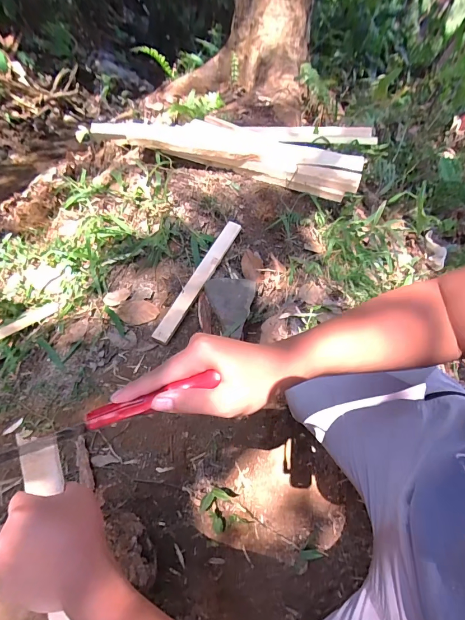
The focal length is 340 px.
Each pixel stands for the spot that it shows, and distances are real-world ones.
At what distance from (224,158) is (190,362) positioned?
0.836m

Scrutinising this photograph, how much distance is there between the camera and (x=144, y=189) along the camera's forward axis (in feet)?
3.189

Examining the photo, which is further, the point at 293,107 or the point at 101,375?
the point at 293,107

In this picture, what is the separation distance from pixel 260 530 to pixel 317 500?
0.169 metres

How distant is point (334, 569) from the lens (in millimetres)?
673

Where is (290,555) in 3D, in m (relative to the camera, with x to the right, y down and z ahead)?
(0.108, 0.456, 0.631)

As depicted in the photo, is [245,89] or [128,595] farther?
[245,89]

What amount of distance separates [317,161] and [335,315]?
45.3 centimetres

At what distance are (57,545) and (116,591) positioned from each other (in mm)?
76

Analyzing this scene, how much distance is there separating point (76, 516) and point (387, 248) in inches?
42.15

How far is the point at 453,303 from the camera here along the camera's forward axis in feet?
1.263

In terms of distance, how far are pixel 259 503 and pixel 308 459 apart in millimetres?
165

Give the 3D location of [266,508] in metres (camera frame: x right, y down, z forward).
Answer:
(0.066, 0.385, 0.659)

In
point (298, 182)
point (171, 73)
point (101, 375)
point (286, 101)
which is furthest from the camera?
point (171, 73)

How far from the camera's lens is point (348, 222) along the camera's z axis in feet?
3.360

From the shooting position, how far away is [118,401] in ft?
1.052

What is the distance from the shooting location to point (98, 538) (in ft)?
1.146

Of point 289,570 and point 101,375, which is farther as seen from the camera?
point 101,375

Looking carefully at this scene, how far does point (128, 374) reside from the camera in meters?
0.726

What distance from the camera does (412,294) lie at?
1.336 feet

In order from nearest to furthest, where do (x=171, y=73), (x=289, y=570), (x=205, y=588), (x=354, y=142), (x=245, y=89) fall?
(x=205, y=588) < (x=289, y=570) < (x=354, y=142) < (x=245, y=89) < (x=171, y=73)

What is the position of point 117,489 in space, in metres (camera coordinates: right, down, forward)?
(-0.195, 0.304, 0.576)

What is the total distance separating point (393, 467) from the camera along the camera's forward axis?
0.489 m
